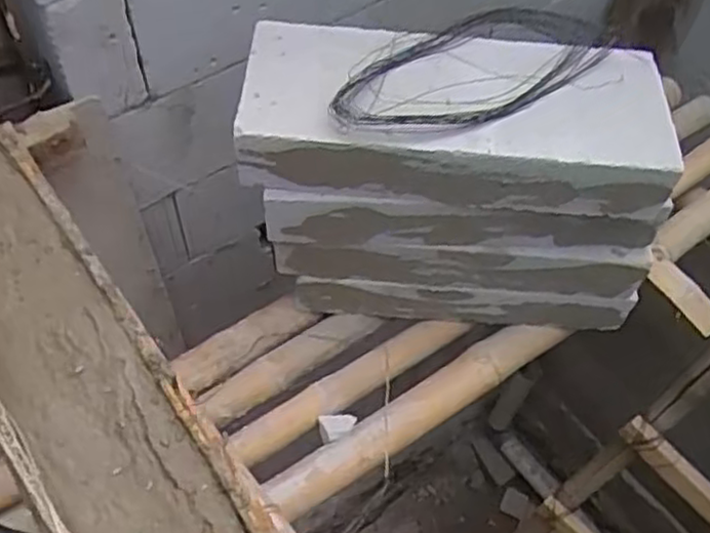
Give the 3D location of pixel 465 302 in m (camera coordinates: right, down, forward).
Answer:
(0.172, 0.057, 1.159)

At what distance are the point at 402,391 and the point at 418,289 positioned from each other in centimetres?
16.9

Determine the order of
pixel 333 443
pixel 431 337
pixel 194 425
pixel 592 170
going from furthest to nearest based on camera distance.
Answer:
pixel 431 337 > pixel 333 443 > pixel 592 170 > pixel 194 425

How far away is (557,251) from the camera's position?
41.15 inches

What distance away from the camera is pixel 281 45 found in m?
0.98

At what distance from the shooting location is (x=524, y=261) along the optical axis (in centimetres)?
106.4

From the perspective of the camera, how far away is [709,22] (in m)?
1.77

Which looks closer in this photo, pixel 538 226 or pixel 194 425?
pixel 194 425

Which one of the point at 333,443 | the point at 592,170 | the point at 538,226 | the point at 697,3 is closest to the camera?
the point at 592,170

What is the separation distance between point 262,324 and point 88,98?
0.42m

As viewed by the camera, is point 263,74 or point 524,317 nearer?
point 263,74

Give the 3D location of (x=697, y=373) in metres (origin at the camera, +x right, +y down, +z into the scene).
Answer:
(0.716, 0.225, 1.553)

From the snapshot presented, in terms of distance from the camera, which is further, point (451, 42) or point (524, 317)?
point (524, 317)

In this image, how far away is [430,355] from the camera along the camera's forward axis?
3.937 feet

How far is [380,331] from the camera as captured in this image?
47.62 inches

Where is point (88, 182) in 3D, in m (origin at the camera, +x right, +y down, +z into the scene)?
(-0.401, -0.126, 1.118)

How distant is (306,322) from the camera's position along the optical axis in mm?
1204

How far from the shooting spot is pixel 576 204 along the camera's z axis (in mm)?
948

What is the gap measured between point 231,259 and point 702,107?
41.09 inches

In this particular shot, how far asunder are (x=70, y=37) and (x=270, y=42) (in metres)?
0.26

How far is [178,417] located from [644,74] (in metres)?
0.73

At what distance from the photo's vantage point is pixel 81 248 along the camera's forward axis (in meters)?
0.67

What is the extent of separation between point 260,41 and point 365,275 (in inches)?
14.35
